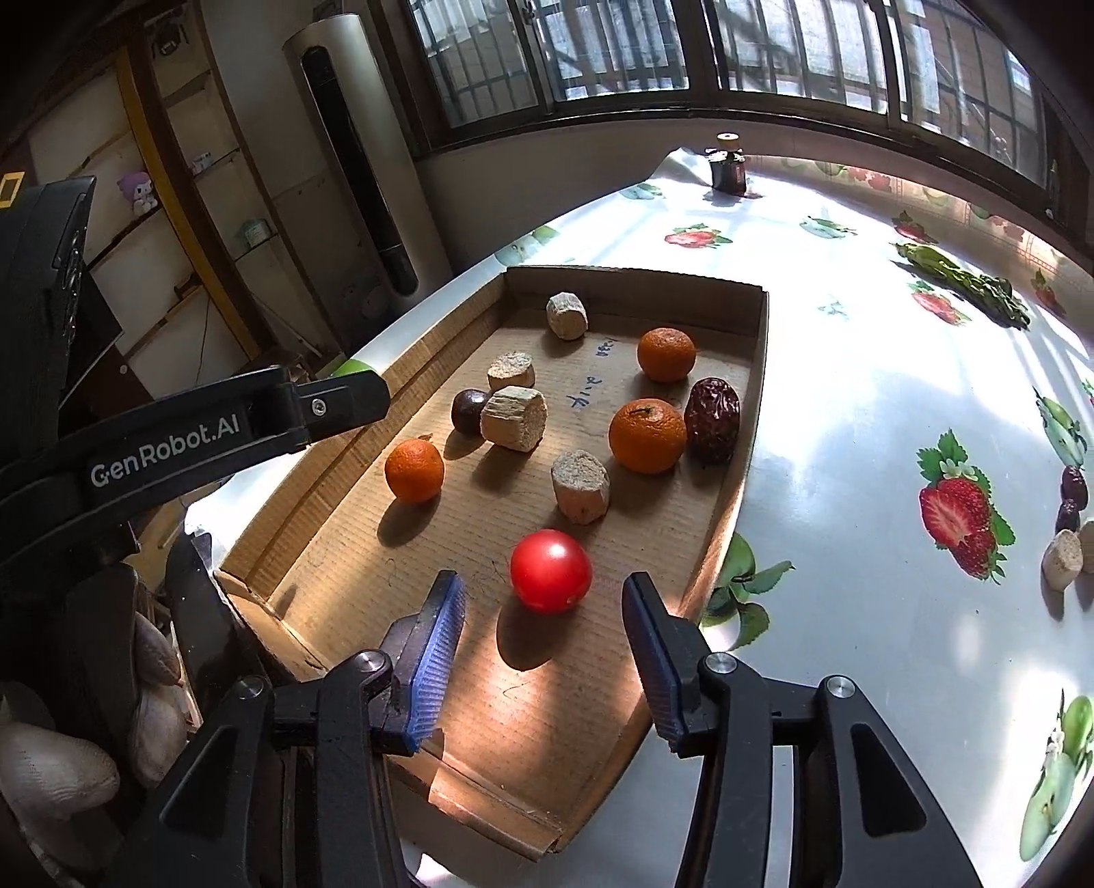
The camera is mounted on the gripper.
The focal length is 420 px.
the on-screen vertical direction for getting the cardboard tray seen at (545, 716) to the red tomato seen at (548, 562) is up
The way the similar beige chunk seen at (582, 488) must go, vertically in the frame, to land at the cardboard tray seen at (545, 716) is down.
